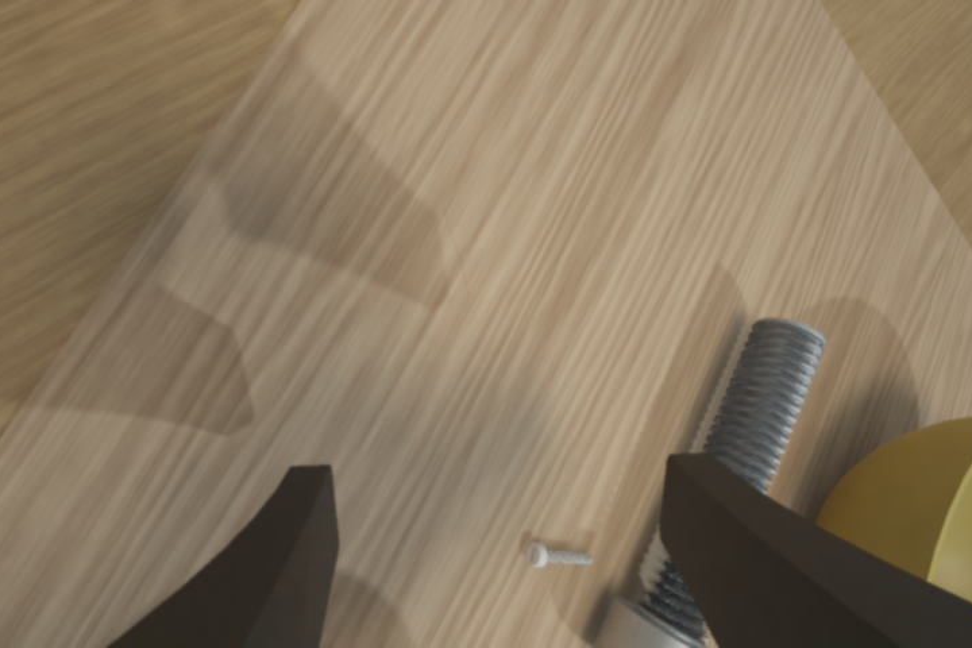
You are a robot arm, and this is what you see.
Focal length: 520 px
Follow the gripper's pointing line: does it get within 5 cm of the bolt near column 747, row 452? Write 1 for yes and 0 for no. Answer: 0
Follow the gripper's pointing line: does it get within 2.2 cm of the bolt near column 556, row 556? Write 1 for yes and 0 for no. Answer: 0
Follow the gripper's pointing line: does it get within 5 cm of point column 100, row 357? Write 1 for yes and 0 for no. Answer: 0
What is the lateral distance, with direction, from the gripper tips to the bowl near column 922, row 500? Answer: 13.3 cm right.
